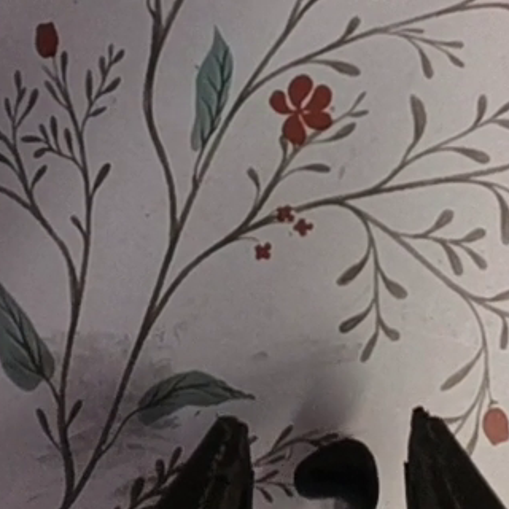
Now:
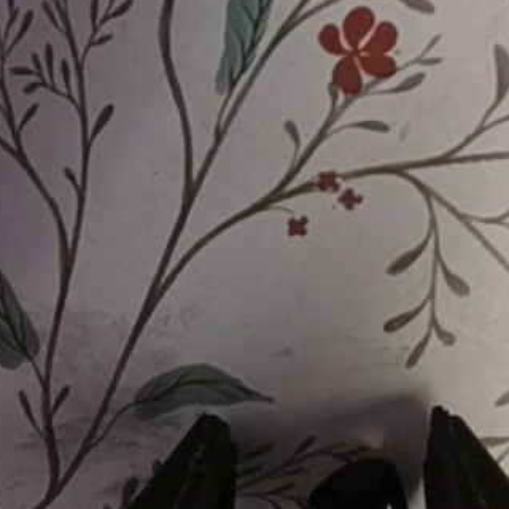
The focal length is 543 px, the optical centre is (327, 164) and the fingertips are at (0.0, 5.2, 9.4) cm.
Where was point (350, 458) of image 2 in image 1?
[322, 443]
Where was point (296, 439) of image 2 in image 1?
[276, 430]
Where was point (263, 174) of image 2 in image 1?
[232, 211]
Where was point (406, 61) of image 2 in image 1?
[339, 115]
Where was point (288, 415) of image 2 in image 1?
[268, 409]
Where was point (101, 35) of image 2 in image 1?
[96, 108]
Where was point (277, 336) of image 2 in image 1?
[253, 342]
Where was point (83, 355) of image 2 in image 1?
[93, 372]
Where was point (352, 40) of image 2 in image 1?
[296, 102]
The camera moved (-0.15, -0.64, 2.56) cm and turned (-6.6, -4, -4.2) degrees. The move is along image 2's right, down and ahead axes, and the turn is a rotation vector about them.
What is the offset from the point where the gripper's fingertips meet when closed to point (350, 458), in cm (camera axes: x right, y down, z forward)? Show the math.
In image 1: (322, 443)
Lens distortion: noticeable, but triangulation still works here
Without the rotation = (322, 443) rotated by (6.6, 4, 4.2) degrees = (342, 369)
Parallax in y = 369 - 458 = -89 px
Pixels from centre = 369 - 164 = 205 px
Depth = (focal length * move down - pixels from centre * move ahead) / parallax = (543 * (-0.64) - 205 * 2.56) / (-89) = (-347.52 - 524.8) / (-89) = -872.32 / (-89) = 9.8 cm
Right of the camera ~ 0.5 cm
Down from the camera ~ 5.9 cm
From the fingertips = (right, down, depth) - fingertips = (0.5, 5.9, 9.8) - (0.0, 5.2, 9.4) = (0.5, 0.7, 0.4) cm
If I closed now, would that point be between the fingertips? yes
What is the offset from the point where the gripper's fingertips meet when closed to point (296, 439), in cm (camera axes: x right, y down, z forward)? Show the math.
In image 1: (276, 430)
Lens distortion: noticeable, but triangulation still works here
Without the rotation = (276, 430) rotated by (6.6, 4, 4.2) degrees = (299, 352)
Parallax in y = 352 - 439 = -87 px
Pixels from centre = 352 - 164 = 188 px
Depth = (focal length * move down - pixels from centre * move ahead) / parallax = (543 * (-0.64) - 188 * 2.56) / (-87) = (-347.52 - 481.28) / (-87) = -828.8 / (-87) = 9.5 cm
Right of the camera ~ -0.6 cm
Down from the camera ~ 5.3 cm
From the fingertips = (right, down, depth) - fingertips = (-0.6, 5.3, 9.5) - (0.0, 5.2, 9.4) = (-0.6, 0.1, 0.1) cm
If I closed now, would that point be between the fingertips? yes
